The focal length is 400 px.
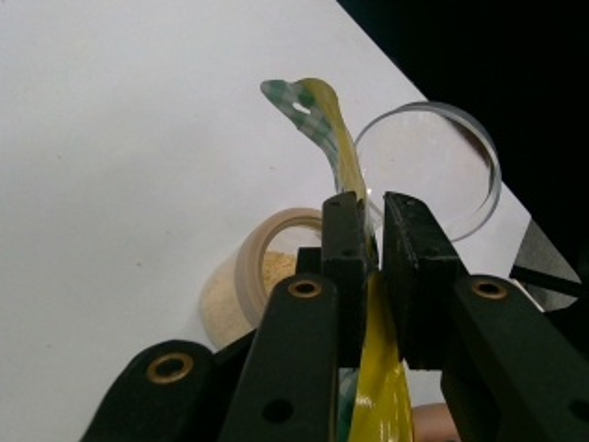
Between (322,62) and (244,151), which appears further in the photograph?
(322,62)

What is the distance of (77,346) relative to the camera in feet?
0.797

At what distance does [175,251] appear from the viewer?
28.7cm

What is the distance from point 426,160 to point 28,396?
24.5 cm

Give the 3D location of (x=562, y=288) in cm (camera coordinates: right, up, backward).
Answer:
(87.7, -22.2, -124.1)

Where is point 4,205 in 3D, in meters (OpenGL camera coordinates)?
(-0.172, 0.009, -0.255)

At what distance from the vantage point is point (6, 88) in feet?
0.922

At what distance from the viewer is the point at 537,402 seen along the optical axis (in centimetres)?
4.7

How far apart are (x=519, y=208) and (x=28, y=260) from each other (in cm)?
49.7

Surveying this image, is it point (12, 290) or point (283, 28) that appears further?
point (283, 28)

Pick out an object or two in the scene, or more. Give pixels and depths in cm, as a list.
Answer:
- jar [257,277]: 20.5 cm

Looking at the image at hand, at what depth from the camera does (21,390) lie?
0.225 meters

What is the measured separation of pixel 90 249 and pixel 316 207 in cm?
17.5

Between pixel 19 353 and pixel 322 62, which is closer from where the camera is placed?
pixel 19 353

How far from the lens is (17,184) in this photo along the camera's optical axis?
0.262 meters

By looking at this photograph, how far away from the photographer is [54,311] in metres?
0.245

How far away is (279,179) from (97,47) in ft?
0.558

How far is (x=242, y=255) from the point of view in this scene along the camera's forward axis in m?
0.215
